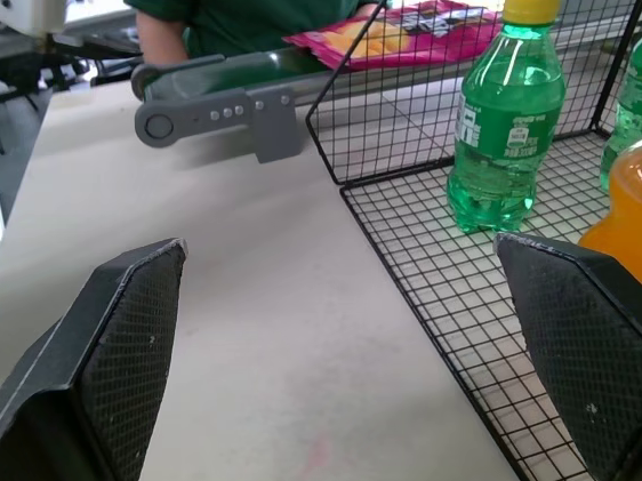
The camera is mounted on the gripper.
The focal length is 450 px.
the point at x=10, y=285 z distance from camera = 31.4cm
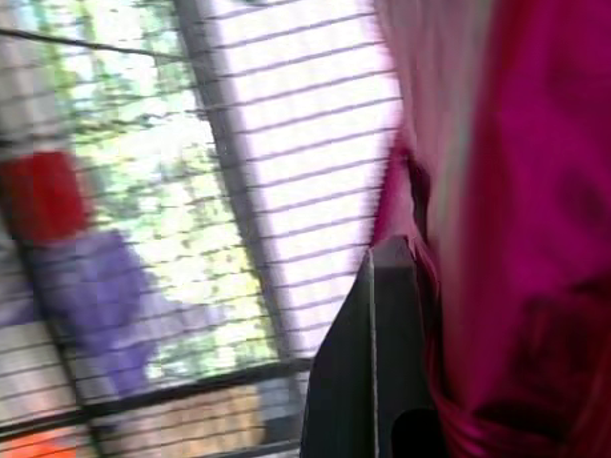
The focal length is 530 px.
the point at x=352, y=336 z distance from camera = 7.7cm
